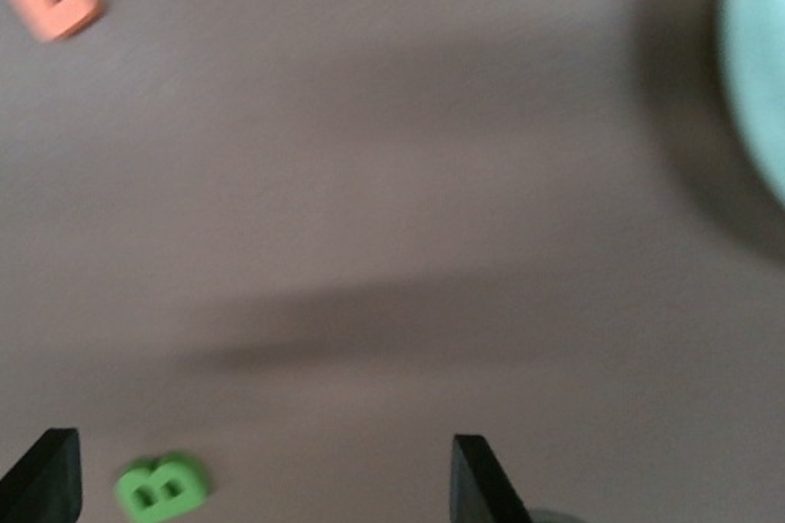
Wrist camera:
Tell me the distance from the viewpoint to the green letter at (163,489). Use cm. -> I'd estimate 24.3 cm.
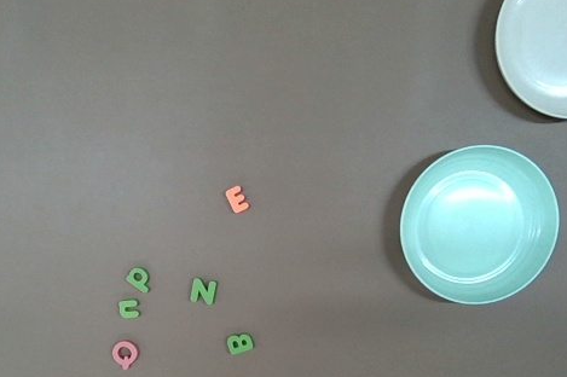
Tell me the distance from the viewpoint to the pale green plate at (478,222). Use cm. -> I'd estimate 59.9 cm.
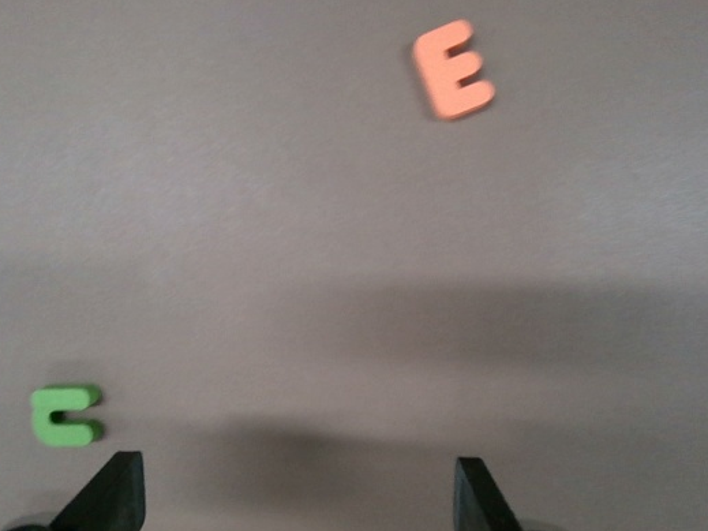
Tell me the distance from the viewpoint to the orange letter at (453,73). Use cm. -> I'd estimate 19.2 cm.
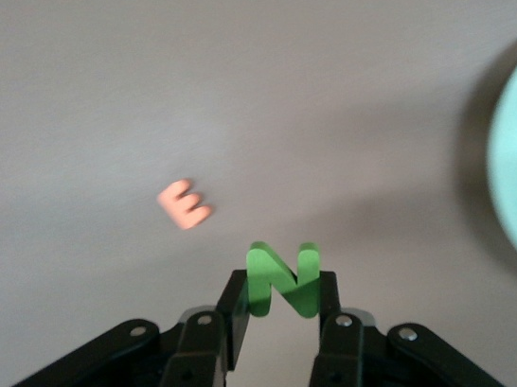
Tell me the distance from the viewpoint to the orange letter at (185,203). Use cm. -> I'd estimate 25.3 cm.
